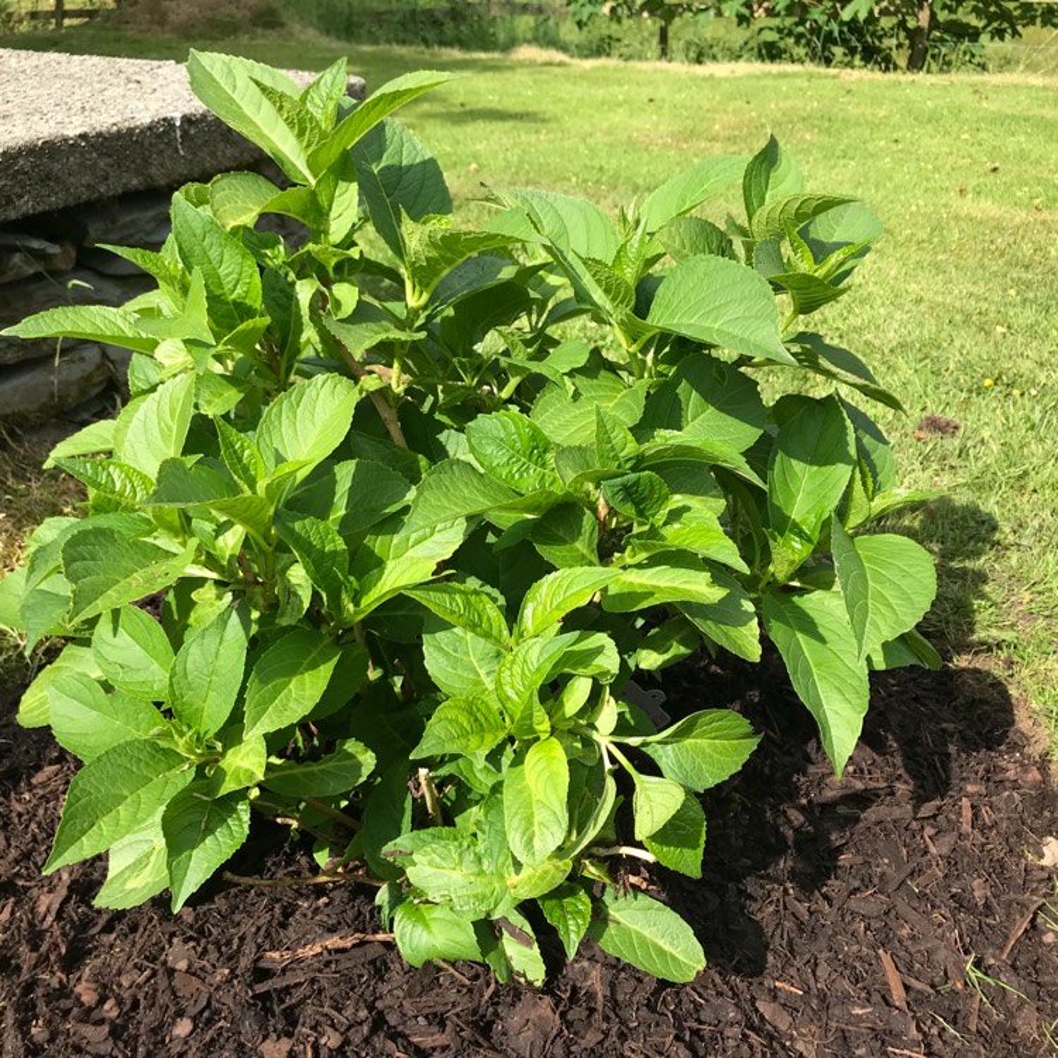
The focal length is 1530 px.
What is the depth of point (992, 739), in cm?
140.6
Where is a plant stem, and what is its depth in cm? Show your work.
Location: (301, 880)
Opposite edges: (225, 880), (384, 882)
Span in the image = sqrt((384 - 225)^2 + (882 - 880)^2) = 159 px
Physical span: about 12.0 cm
Depth = focal length * physical span / span in the image = 1530 * 12.0 / 159 = 115.5 cm
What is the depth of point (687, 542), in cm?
97.0
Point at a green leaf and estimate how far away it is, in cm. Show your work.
Location: (821, 665)
Opposite edges: (797, 596), (851, 754)
Span in the image = sqrt((851 - 797)^2 + (754 - 596)^2) = 167 px
Physical span: about 11.3 cm
Depth = focal length * physical span / span in the image = 1530 * 11.3 / 167 = 103.5 cm
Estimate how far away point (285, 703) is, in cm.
95.9
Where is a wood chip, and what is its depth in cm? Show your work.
Location: (319, 948)
Opposite edges: (257, 962), (390, 933)
Span in the image = sqrt((390 - 257)^2 + (962 - 933)^2) = 136 px
Physical span: about 10.2 cm
Depth = focal length * physical span / span in the image = 1530 * 10.2 / 136 = 114.7 cm
